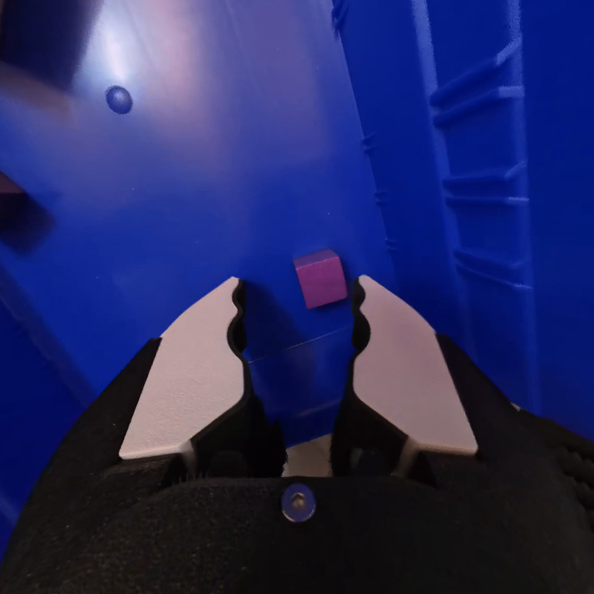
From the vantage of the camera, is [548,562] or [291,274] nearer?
[548,562]

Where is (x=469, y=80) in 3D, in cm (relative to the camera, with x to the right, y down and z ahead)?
(4.1, -5.2, 7.0)

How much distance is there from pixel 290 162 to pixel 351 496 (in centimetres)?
12.5

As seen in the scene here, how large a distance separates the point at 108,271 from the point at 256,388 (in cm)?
9.7

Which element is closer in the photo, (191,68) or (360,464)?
(360,464)

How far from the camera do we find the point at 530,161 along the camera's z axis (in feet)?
0.21

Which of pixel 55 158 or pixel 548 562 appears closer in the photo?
pixel 548 562

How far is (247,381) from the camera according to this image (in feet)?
0.25

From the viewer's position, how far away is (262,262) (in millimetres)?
144

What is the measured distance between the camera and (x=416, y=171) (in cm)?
10.2

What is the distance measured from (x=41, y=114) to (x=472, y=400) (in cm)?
18.0

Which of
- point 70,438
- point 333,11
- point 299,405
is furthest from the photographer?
point 299,405

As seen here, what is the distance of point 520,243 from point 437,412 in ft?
0.16

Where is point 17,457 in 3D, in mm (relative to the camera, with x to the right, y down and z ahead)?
(-118, 68, 125)

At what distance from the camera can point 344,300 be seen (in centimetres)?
15.5

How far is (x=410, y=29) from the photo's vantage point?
8.1cm

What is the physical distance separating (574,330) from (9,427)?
0.666ft

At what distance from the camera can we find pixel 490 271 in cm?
8.7

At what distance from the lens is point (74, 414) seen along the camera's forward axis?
15.6cm

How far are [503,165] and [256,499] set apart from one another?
3.54 inches

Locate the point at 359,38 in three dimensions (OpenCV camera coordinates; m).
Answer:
(0.023, -0.093, 0.105)

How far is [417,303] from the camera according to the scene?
14.1 cm

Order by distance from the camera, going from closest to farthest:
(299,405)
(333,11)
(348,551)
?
(348,551) < (333,11) < (299,405)
